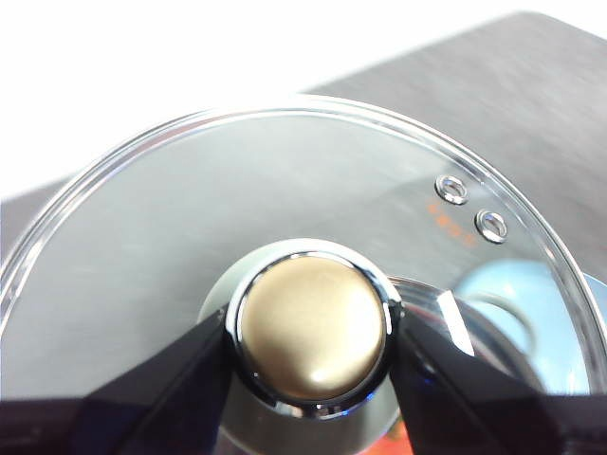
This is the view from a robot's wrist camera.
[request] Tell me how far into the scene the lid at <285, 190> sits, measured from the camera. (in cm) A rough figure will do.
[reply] 60 centimetres
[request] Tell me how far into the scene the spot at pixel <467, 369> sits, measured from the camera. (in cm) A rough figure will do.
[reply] 9 centimetres
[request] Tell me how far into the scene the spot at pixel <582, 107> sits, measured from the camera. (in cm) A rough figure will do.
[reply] 77 centimetres
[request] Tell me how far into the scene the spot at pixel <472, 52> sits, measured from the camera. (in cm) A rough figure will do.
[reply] 92 centimetres
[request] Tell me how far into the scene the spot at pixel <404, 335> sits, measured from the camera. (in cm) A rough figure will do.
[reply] 11 centimetres
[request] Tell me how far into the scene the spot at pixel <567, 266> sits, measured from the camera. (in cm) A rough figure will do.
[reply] 19 centimetres
